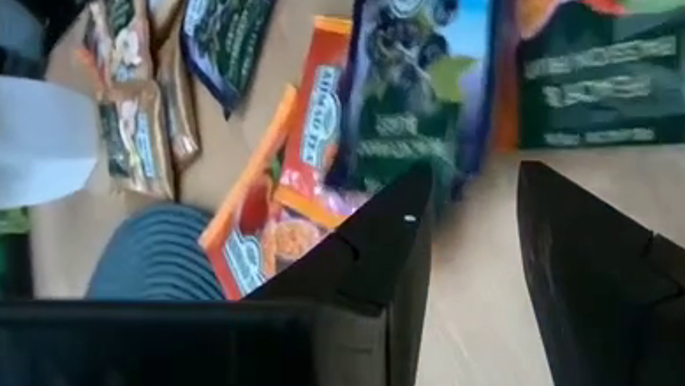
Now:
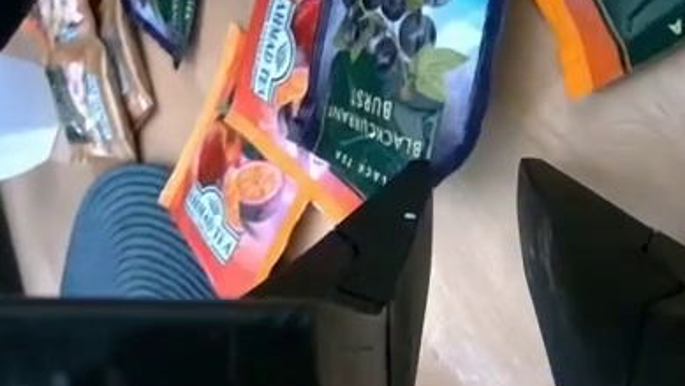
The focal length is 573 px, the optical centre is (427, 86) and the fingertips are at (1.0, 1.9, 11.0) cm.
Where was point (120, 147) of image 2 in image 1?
[160, 185]
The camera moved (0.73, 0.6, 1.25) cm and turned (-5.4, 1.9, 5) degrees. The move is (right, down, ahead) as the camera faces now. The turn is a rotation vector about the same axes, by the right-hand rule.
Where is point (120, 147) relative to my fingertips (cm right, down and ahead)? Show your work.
Same point in image 1: (160, 185)
Lens distortion: small
Without the rotation = (160, 185) rotated by (5.4, -1.9, -5) degrees = (148, 155)
Shift in x = 148 - 120 = 28 px
Pixels from centre = 148 - 427 = -279 px
Depth = (focal length * move right - pixels from centre * move ahead) / shift = (573 * 0.73 - (-279) * 1.25) / 28 = (418.29 - (-348.75)) / 28 = 767.04 / 28 = 27.4 cm
Right of the camera = (x - centre x) * depth / focal length = (120 - 427) * 27.4 / 573 = -14.7 cm
Down from the camera = (y - centre y) * depth / focal length = (147 - 86) * 27.4 / 573 = 2.9 cm
Offset = (right, down, depth) - fingertips = (-14.7, 2.9, 27.4) - (1.0, 1.9, 11.0) = (-15.7, 1.0, 16.4) cm
Between the fingers? no
